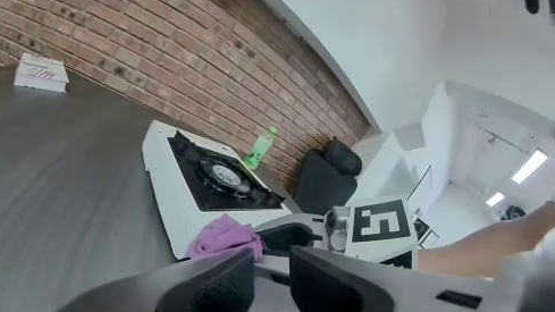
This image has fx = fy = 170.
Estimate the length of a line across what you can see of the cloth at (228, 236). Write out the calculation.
True size ≈ 7.6 cm
Endpoints: (197, 236), (262, 238)
Size in the image = √((262 − 197)² + (238 − 236)²) = 65 px
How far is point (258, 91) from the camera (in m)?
0.820
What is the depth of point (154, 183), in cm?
27.2
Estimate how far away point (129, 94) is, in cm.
58.7
